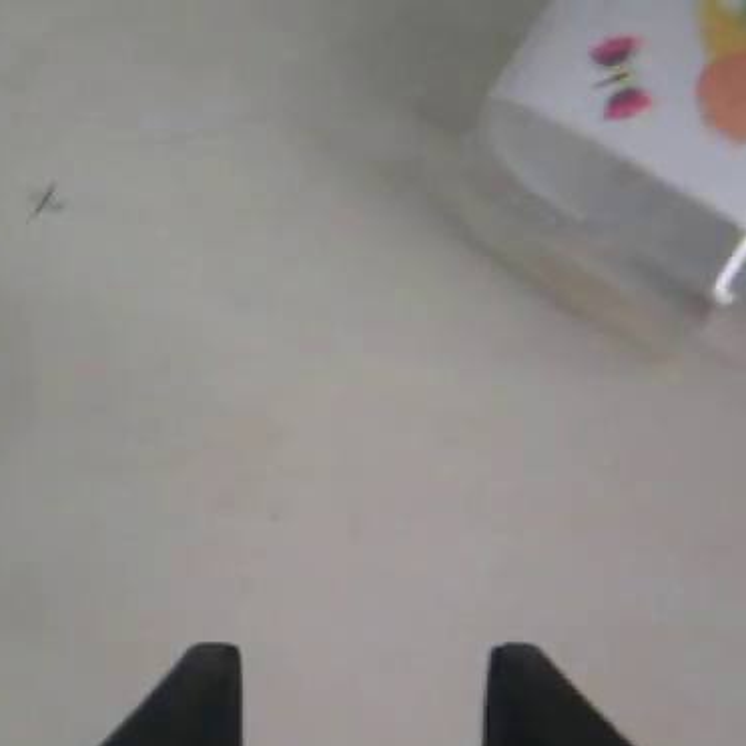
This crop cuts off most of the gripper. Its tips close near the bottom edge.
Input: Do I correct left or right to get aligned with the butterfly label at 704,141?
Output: The butterfly label at 704,141 is positioned to the gripper's right.
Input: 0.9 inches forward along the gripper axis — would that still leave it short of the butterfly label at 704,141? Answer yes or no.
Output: yes
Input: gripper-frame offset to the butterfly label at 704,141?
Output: In the end effector's own frame, reaching the butterfly label at 704,141 takes a move of 1.9 inches right, 2.5 inches up and 1.9 inches forward.
